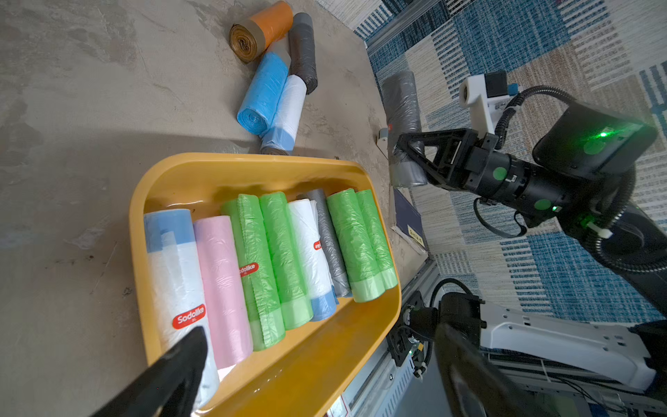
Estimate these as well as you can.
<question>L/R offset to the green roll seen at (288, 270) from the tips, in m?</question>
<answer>Left: 0.040 metres</answer>
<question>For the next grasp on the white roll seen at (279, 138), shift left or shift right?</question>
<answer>Left</answer>
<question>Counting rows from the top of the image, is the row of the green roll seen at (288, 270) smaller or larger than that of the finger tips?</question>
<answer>Smaller</answer>
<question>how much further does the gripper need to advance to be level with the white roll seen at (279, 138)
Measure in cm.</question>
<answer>26.0 centimetres</answer>
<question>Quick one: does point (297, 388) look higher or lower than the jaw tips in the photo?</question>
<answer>Lower</answer>
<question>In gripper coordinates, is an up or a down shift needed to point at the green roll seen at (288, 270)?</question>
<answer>Down</answer>
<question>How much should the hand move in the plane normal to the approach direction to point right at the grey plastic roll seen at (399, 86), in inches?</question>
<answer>Right: 4.3 inches, then up: 3.0 inches</answer>
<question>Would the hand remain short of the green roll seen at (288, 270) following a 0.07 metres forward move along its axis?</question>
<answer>Yes</answer>
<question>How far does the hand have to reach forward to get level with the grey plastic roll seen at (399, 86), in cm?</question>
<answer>30.1 centimetres</answer>
